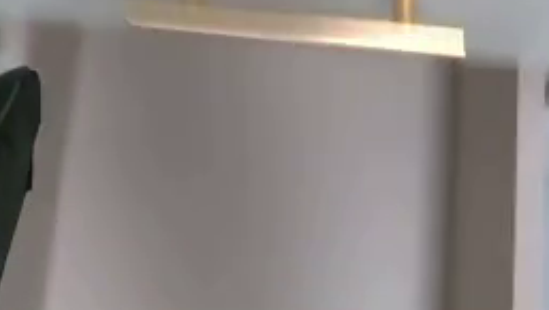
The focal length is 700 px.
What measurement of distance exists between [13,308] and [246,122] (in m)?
0.22

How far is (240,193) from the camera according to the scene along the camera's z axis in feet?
1.84

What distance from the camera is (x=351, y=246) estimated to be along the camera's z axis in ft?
1.84

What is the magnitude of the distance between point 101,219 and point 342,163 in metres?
0.20

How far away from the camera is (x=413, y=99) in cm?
56.8

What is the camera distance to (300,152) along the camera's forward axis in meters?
0.56

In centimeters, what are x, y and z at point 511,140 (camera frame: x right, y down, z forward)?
(15.0, -1.0, 45.0)

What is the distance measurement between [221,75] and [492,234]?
0.779ft

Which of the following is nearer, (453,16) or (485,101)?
(453,16)

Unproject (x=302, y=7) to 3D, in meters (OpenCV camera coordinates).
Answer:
(0.013, -0.070, 0.329)

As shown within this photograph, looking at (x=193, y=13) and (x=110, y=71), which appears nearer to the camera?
(x=193, y=13)

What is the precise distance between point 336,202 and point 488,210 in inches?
4.88

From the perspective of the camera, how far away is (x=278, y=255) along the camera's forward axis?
1.833 feet

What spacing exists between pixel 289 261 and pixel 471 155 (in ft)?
0.53

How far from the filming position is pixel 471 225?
515 millimetres

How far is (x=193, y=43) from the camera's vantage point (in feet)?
1.85

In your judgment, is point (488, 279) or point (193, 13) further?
point (488, 279)

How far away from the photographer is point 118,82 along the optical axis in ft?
1.83

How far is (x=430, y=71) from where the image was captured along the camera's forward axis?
56.7cm

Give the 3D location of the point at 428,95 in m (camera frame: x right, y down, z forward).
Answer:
(0.124, -0.049, 0.569)

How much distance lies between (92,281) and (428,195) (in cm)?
27.1
